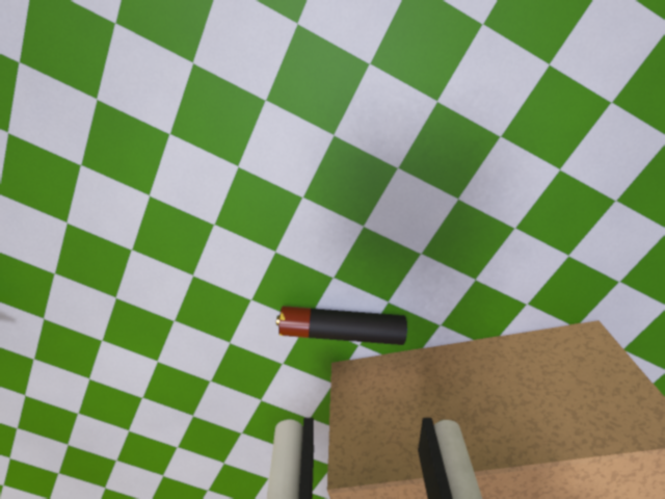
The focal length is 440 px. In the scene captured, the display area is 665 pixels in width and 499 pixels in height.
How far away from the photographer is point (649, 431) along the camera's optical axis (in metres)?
0.12

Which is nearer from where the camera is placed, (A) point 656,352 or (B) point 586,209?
(B) point 586,209

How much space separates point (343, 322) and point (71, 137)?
0.10m

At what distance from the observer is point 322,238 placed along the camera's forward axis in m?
0.15

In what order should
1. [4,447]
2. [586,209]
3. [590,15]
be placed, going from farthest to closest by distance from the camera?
[4,447]
[586,209]
[590,15]

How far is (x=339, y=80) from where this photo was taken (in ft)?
0.41

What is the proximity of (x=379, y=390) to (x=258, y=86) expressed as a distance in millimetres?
105

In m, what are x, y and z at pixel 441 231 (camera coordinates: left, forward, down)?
(-0.035, 0.144, -0.006)

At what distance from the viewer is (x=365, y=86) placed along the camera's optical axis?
0.12 m

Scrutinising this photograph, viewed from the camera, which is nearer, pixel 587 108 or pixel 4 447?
pixel 587 108

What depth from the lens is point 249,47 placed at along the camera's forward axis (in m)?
0.12

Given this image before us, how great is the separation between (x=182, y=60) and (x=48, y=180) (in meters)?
0.06

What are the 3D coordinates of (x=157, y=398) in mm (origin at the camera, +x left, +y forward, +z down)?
(72, 181, 61)

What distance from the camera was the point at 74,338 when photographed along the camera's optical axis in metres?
0.17

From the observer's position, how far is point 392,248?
0.15 metres

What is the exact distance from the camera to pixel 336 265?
0.15 metres

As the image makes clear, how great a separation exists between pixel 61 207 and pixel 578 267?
0.564 feet
